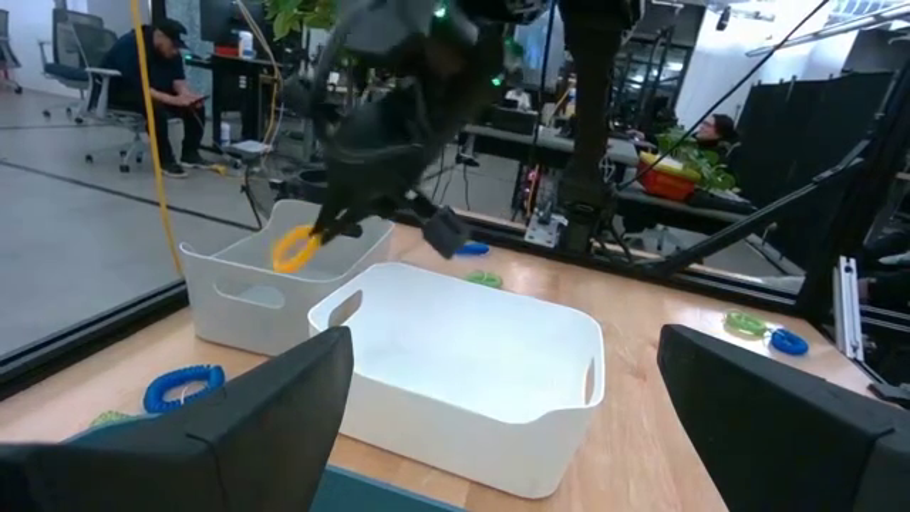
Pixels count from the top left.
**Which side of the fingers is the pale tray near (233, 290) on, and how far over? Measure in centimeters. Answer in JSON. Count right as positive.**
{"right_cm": -18.4}

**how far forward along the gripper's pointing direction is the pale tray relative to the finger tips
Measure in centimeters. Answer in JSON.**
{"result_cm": 22.6}

